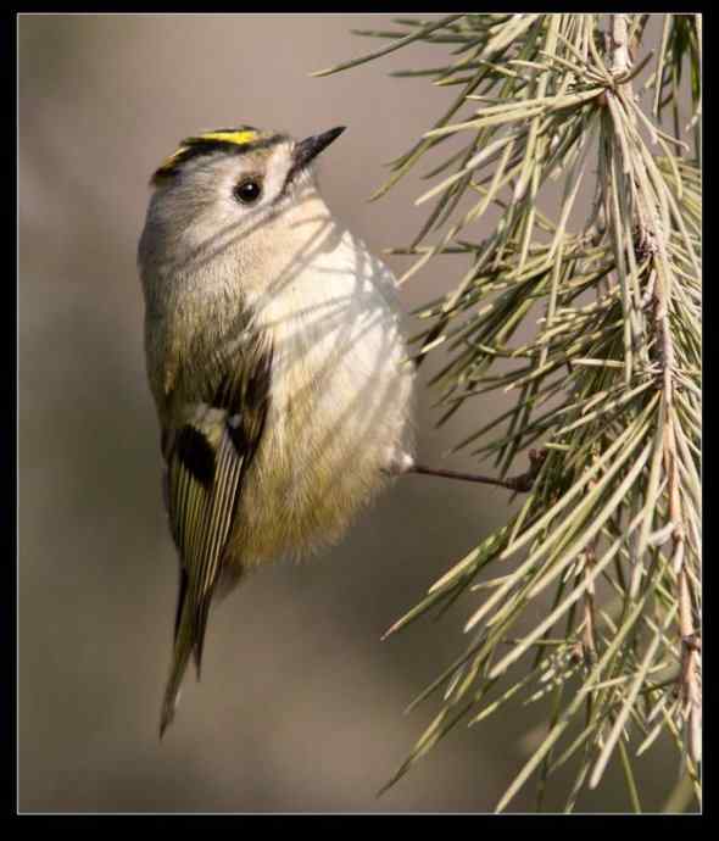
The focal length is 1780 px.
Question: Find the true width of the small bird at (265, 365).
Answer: Somewhere near 38 millimetres.

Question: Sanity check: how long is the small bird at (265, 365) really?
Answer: 86 millimetres end to end.

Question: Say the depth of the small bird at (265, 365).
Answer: Roughly 247 millimetres.

